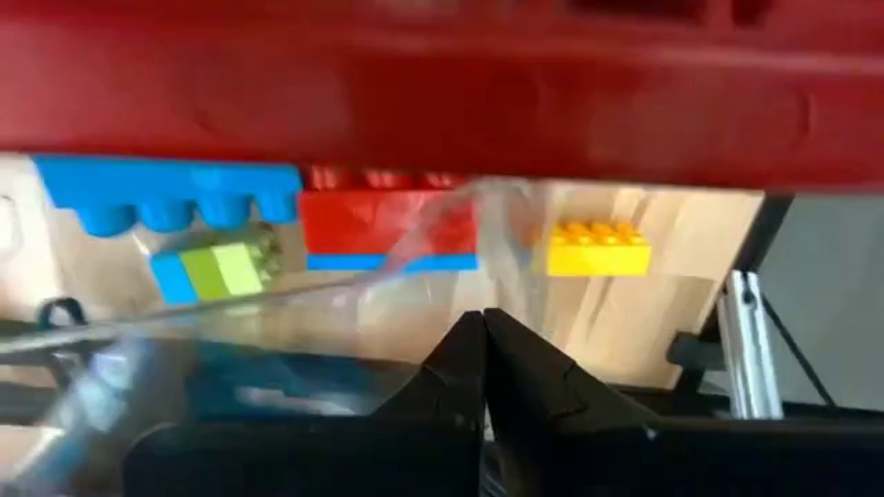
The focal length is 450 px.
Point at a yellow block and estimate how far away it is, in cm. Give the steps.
Location: (600, 249)
Edges: (549, 249), (649, 249)
Apparent span = 649 − 549 = 100 px
True span ≈ 6.3 cm
Depth = focal length × true span / apparent span = 450 × 6.3 / 100 = 28.4 cm
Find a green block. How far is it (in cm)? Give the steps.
Location: (200, 262)
Edges: (195, 250), (215, 298)
Apparent span = √((215 − 195)² + (298 − 250)²) = 52 px
True span ≈ 3.3 cm
Depth = focal length × true span / apparent span = 450 × 3.3 / 52 = 28.6 cm
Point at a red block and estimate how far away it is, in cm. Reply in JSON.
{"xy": [346, 232], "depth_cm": 23.6}
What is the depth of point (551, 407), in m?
0.061
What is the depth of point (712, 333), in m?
0.332
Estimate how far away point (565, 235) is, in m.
0.281
